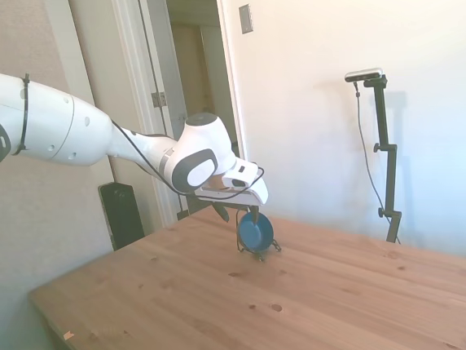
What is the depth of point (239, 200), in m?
0.815
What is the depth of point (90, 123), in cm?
48.8
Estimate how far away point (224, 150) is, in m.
0.712
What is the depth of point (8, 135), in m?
0.412
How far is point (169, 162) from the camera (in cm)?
65.4
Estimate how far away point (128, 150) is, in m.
0.671
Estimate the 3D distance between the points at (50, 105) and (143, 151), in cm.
26.6
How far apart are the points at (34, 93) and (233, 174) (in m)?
0.415
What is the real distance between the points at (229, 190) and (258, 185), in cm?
8.3
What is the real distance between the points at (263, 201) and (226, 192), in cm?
9.8
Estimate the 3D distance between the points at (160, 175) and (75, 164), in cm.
19.2
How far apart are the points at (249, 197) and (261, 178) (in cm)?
5.7
